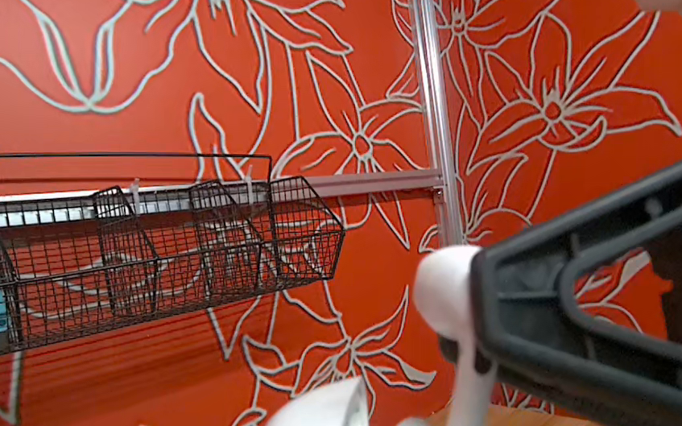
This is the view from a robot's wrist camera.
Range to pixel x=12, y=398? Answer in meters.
0.605 metres
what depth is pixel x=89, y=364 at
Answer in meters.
0.650 metres
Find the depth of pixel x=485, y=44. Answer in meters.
0.942 metres
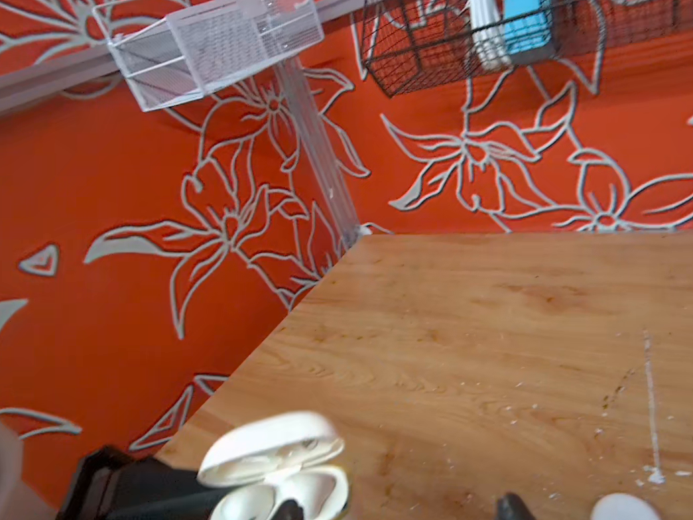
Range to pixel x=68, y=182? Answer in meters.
0.604 metres
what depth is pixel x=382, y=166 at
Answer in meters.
0.855 metres
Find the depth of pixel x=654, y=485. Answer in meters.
0.333 metres
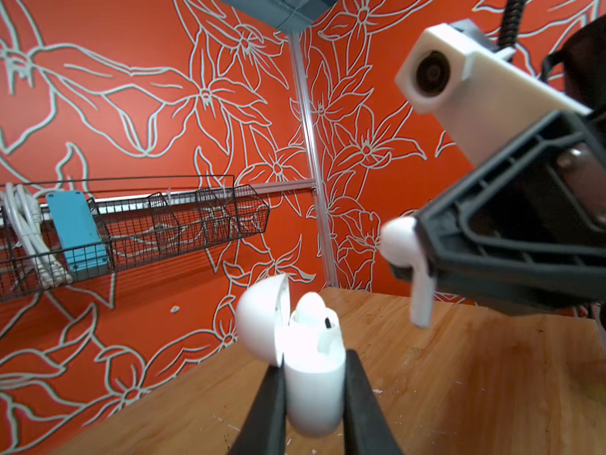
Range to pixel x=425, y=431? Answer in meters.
0.356 metres
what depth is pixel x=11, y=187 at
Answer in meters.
0.413 metres
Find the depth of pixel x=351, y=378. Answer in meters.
0.078 metres
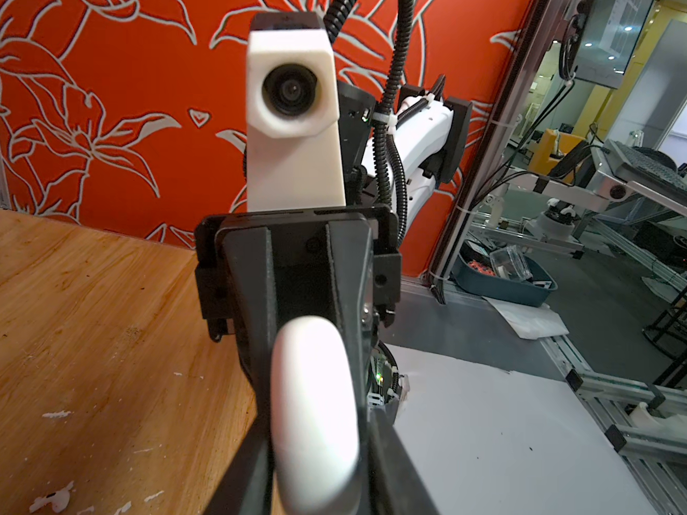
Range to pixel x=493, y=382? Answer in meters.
0.658 metres
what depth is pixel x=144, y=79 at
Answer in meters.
0.632 metres
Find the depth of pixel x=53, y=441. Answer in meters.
0.389 metres
